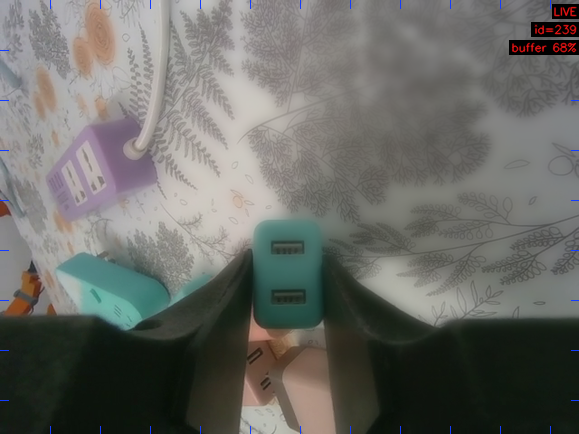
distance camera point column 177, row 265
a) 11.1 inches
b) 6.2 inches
a) 11.1 inches
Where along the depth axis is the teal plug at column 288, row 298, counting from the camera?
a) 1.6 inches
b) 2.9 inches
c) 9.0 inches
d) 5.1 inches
d) 5.1 inches
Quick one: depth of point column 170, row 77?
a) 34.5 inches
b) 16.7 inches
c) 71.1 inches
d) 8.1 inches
d) 8.1 inches
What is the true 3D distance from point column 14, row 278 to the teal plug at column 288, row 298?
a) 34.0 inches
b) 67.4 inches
a) 34.0 inches
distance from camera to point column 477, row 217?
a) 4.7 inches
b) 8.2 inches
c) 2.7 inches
a) 4.7 inches
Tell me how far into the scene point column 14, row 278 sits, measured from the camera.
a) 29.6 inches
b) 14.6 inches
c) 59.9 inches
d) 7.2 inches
a) 29.6 inches
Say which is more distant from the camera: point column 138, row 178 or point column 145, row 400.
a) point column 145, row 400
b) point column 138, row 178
b) point column 138, row 178
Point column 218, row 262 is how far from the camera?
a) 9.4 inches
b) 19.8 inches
a) 9.4 inches
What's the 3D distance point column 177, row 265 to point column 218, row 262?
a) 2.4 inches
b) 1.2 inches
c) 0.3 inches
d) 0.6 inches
a) 2.4 inches
